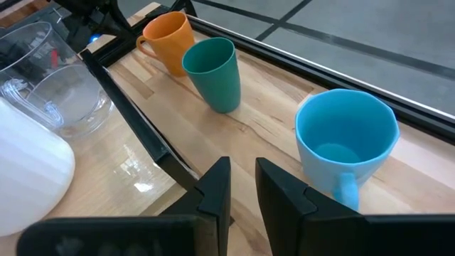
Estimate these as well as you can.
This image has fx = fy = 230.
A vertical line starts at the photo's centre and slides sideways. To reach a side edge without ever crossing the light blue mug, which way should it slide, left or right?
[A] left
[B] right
[A]
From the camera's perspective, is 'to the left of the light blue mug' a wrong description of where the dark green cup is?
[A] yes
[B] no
[B]
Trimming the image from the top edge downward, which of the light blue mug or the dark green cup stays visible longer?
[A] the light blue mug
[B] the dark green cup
[A]
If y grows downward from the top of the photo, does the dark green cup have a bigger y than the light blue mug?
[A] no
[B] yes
[A]
